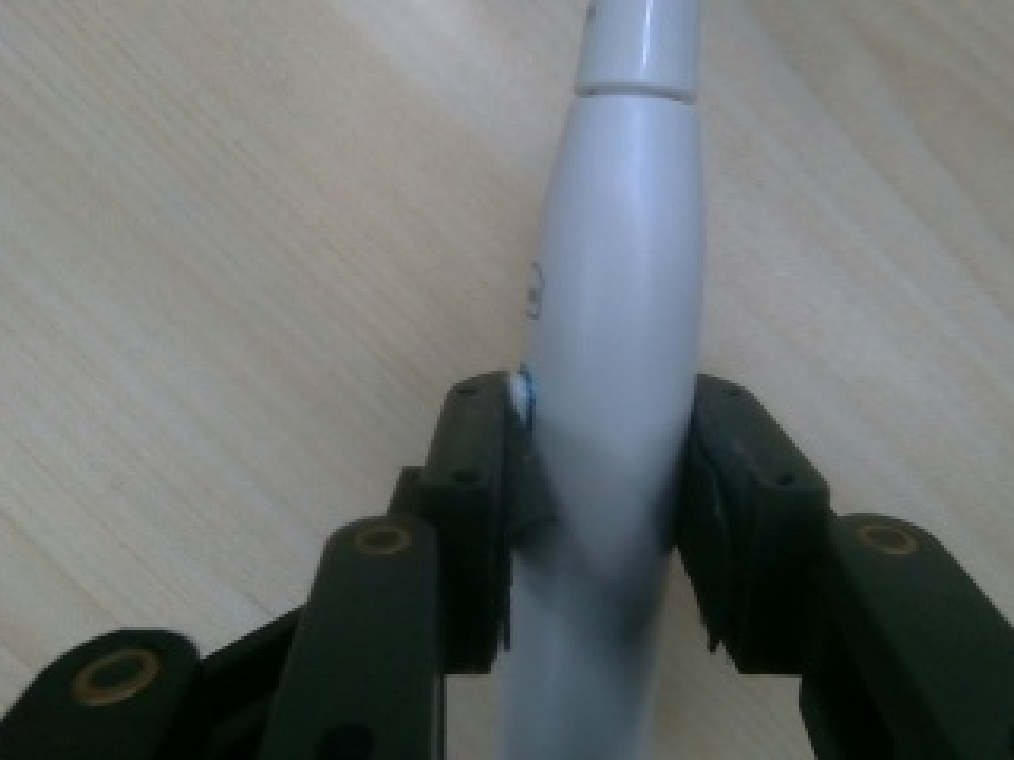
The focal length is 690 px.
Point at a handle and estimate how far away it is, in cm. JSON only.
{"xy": [625, 239], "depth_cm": 8.1}
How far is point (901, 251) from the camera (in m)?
0.133
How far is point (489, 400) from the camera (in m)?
0.092
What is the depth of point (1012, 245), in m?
0.132
